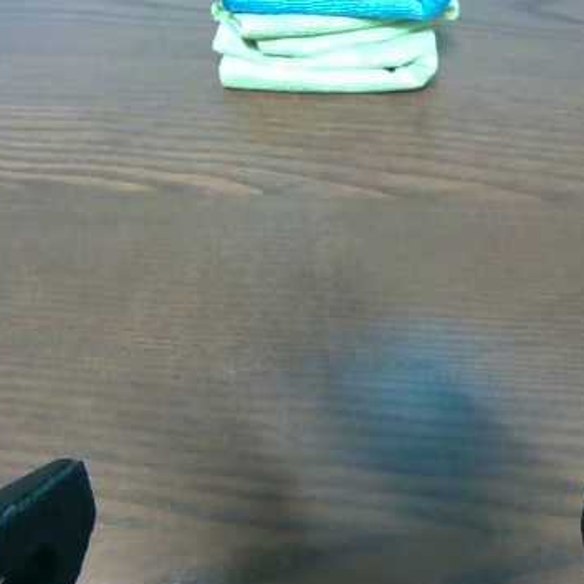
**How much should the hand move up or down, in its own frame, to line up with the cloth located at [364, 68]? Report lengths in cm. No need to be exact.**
For the arm to point straight at the cloth located at [364, 68], its up/down shift in the end effector's frame is 5 cm up.

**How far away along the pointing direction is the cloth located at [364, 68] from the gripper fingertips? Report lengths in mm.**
Along the tool axis, the cloth located at [364, 68] sits beyond the tool tip by 317 mm.

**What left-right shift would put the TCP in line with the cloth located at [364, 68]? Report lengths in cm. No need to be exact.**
Measured sideways from the fingers, the position of the cloth located at [364, 68] is 2 cm right.

